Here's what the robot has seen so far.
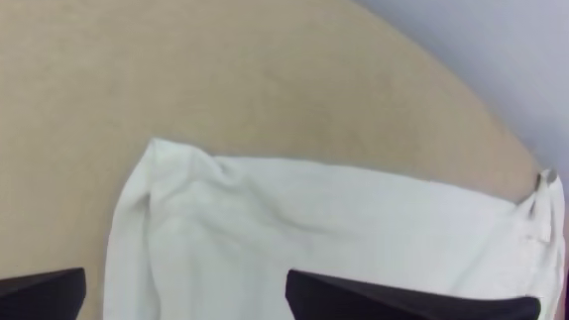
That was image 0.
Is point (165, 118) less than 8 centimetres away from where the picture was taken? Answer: no
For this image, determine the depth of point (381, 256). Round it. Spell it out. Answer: twenty-four centimetres
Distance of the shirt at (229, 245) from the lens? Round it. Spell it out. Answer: nineteen centimetres
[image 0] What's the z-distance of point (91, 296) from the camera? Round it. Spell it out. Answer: fifteen centimetres
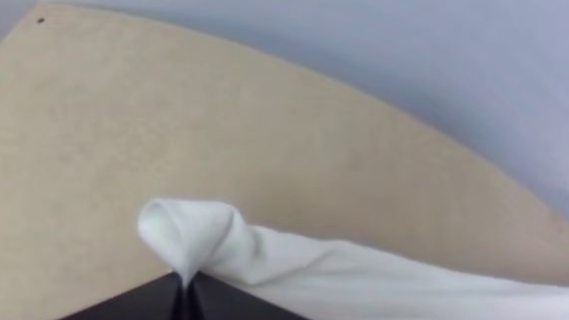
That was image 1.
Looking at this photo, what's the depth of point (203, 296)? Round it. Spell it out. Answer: seven centimetres
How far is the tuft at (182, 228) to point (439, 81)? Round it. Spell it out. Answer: twenty-five centimetres
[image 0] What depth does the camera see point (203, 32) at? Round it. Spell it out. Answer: twenty-three centimetres
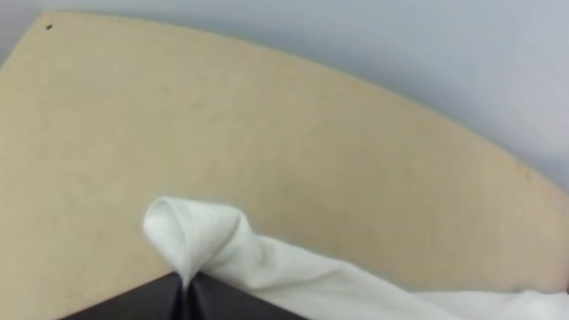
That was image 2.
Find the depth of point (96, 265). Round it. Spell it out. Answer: nineteen centimetres
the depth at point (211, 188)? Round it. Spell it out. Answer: twenty-four centimetres
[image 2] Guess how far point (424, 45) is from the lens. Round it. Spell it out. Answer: thirty-one centimetres
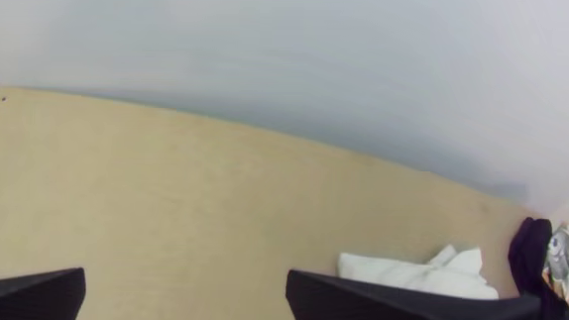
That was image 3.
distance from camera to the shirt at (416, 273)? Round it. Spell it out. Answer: forty-four centimetres
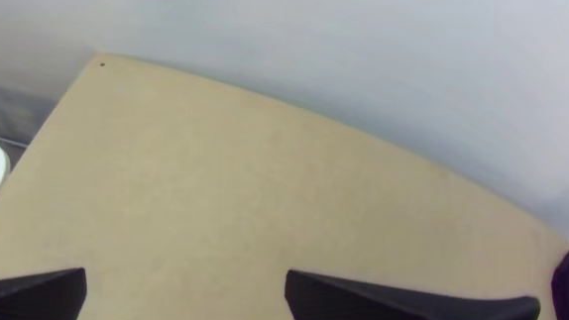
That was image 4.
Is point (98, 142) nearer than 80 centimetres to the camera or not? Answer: yes
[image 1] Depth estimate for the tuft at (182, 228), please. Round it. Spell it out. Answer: twelve centimetres
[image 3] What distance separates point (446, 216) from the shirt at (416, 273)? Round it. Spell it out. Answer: sixteen centimetres
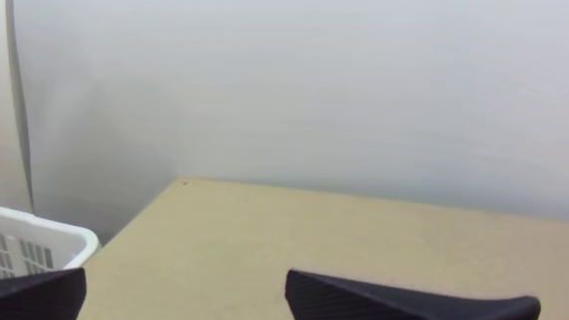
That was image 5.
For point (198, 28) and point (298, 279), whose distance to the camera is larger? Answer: point (198, 28)
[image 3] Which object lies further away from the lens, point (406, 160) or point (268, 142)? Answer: point (406, 160)
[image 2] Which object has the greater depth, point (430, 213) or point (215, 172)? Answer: point (430, 213)
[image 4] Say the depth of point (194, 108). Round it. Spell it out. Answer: forty-six centimetres
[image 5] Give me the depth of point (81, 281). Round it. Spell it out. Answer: nine centimetres
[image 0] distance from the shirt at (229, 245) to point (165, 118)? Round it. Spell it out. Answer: nine centimetres
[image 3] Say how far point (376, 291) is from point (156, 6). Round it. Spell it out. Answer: thirty-nine centimetres
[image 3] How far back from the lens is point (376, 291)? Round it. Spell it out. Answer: eight centimetres
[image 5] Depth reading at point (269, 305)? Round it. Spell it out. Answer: thirty-one centimetres
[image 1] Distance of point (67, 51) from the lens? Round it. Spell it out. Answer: twenty-two centimetres
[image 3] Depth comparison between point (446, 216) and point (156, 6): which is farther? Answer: point (446, 216)
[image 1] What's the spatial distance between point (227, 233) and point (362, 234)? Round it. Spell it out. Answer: twelve centimetres
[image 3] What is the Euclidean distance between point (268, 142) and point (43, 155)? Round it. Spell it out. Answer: thirty-one centimetres
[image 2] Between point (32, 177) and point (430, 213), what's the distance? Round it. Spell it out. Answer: thirty-three centimetres
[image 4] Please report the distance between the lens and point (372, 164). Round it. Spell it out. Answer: fifty centimetres
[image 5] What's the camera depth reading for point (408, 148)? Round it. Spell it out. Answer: fifty-nine centimetres
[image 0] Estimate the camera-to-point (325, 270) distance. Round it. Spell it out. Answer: twenty-two centimetres
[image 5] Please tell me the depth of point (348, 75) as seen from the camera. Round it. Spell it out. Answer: fifty-six centimetres
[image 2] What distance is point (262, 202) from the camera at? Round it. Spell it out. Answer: twenty-four centimetres
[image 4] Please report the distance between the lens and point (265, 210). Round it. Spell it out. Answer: forty centimetres
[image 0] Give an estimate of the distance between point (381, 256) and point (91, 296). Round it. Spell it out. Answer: twenty centimetres
